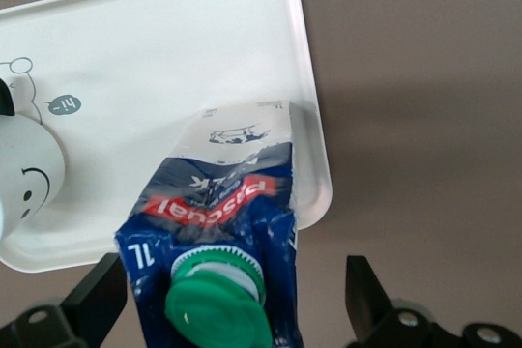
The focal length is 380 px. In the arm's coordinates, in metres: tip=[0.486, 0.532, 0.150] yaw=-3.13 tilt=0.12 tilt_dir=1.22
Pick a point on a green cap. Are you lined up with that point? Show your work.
Green cap: at (216, 296)
Where the gripper would land: (239, 265)
Error right in the picture ≈ -0.002 m
Error up in the picture ≈ 0.023 m, after correcting for the viewing angle (in raw pixels, the point is below the landing spot)
Picture right, in the arm's axes = (cos(yaw), sin(yaw)) = (cos(-3.13), sin(-3.13)) = (-1.000, -0.012)
Picture up, in the arm's axes = (-sin(yaw), cos(yaw)) = (0.012, -1.000)
Move = error right · picture right + error up · picture up = -0.002 · (-1.000, -0.012) + 0.023 · (0.012, -1.000) = (0.002, -0.023) m
Goal = tip + move = (0.486, 0.532) + (0.002, -0.023) = (0.488, 0.509) m
Distance to move = √(0.002² + (-0.023)²) = 0.023 m
Lined up (within 0.02 m)? 0.023 ≥ 0.02, so no
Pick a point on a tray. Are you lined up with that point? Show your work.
Tray: at (112, 65)
Where the gripper would land: (239, 265)
Error right in the picture ≈ -0.114 m
Error up in the picture ≈ 0.078 m
Picture right, in the arm's axes = (cos(yaw), sin(yaw)) = (cos(-3.13), sin(-3.13)) = (-1.000, -0.012)
Picture up, in the arm's axes = (-sin(yaw), cos(yaw)) = (0.012, -1.000)
Move = error right · picture right + error up · picture up = -0.114 · (-1.000, -0.012) + 0.078 · (0.012, -1.000) = (0.115, -0.077) m
Goal = tip + move = (0.486, 0.532) + (0.115, -0.077) = (0.601, 0.455) m
Distance to move = √(0.115² + (-0.077)²) = 0.138 m
Lined up (within 0.02 m)? 0.138 ≥ 0.02, so no
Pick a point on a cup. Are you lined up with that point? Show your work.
Cup: at (7, 159)
Where the gripper would land: (239, 265)
Error right in the picture ≈ -0.167 m
Error up in the picture ≈ 0.020 m
Picture right, in the arm's axes = (cos(yaw), sin(yaw)) = (cos(-3.13), sin(-3.13)) = (-1.000, -0.012)
Picture up, in the arm's axes = (-sin(yaw), cos(yaw)) = (0.012, -1.000)
Move = error right · picture right + error up · picture up = -0.167 · (-1.000, -0.012) + 0.020 · (0.012, -1.000) = (0.167, -0.018) m
Goal = tip + move = (0.486, 0.532) + (0.167, -0.018) = (0.653, 0.514) m
Distance to move = √(0.167² + (-0.018)²) = 0.168 m
Lined up (within 0.02 m)? 0.168 ≥ 0.02, so no
